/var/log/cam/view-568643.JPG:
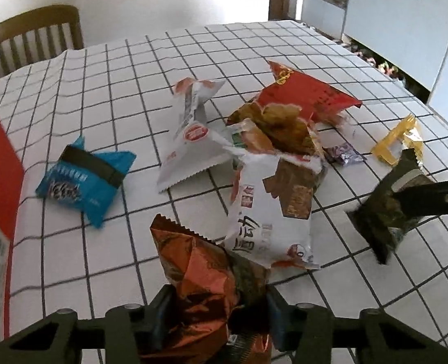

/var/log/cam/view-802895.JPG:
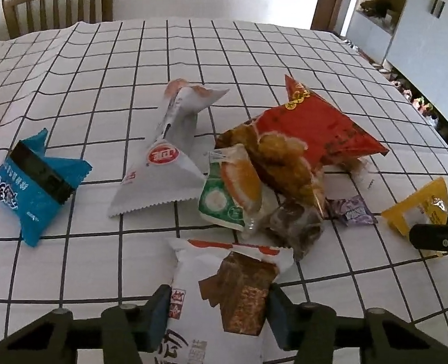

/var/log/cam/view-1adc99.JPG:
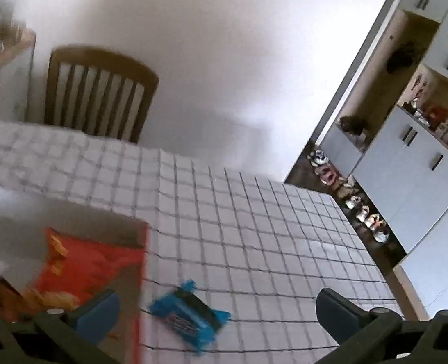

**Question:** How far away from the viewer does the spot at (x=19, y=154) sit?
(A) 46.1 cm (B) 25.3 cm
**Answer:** (A)

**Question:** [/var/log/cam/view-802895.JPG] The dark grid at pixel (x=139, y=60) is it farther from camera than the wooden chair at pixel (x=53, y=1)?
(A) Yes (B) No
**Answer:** (B)

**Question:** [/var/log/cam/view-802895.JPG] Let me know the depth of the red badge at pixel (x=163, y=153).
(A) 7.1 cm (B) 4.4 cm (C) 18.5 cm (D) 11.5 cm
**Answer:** (C)

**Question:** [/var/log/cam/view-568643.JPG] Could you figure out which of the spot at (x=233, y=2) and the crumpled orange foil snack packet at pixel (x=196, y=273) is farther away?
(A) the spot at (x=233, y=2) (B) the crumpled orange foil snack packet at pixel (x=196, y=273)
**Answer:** (A)

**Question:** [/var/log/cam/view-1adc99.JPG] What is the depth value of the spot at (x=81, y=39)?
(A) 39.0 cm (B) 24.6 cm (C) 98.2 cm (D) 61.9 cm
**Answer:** (C)

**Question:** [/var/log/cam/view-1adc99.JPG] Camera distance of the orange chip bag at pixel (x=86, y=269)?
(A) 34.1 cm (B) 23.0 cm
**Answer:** (B)

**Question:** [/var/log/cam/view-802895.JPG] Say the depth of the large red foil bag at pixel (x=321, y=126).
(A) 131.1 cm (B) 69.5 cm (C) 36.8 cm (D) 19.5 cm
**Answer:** (D)

